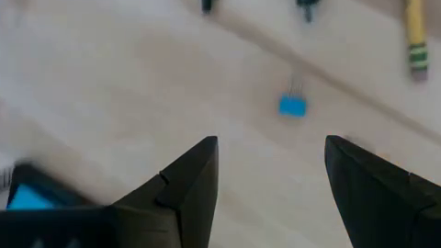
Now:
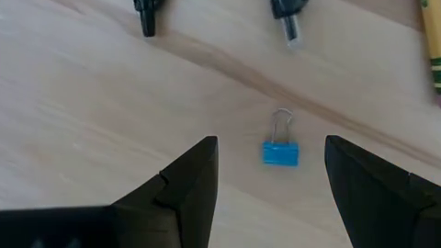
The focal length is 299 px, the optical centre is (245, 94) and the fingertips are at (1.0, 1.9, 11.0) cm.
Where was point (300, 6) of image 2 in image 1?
out of view
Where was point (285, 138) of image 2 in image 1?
[297, 94]
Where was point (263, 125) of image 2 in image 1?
[280, 84]
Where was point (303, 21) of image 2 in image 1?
[318, 10]
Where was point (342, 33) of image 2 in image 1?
[346, 20]
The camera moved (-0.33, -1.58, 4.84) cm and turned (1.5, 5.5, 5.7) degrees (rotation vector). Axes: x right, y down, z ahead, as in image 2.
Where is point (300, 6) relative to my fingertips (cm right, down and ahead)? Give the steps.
In image 1: out of view, so can't triangulate
Depth ≈ 11.4 cm
Right of the camera = (x - centre x) * depth / focal length = (300 - 245) * 11.4 / 299 = 2.1 cm
Down from the camera = (y - centre y) * depth / focal length = (6 - 94) * 11.4 / 299 = -3.4 cm
Offset = (right, down, depth) - fingertips = (2.1, -3.4, 11.4) - (1.0, 1.9, 11.0) = (1.1, -5.3, 0.4) cm
Between the fingers? no
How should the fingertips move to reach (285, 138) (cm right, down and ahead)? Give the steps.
In image 1: (297, 94)
Lens distortion: small
Corrected for the turn = (297, 94) rotated by (-1.5, -5.5, -5.7) degrees = (268, 98)
Shift in y = 98 - 138 = -40 px
Pixels from centre = 98 - 94 = 4 px
Depth = (focal length * move down - pixels from centre * move ahead) / shift = (299 * (-1.58) - 4 * 4.84) / (-40) = (-472.42 - 19.36) / (-40) = -491.78 / (-40) = 12.3 cm
Right of the camera = (x - centre x) * depth / focal length = (285 - 245) * 12.3 / 299 = 1.6 cm
Down from the camera = (y - centre y) * depth / focal length = (138 - 94) * 12.3 / 299 = 1.8 cm
Offset = (right, down, depth) - fingertips = (1.6, 1.8, 12.3) - (1.0, 1.9, 11.0) = (0.6, -0.1, 1.3) cm
Between the fingers? maybe
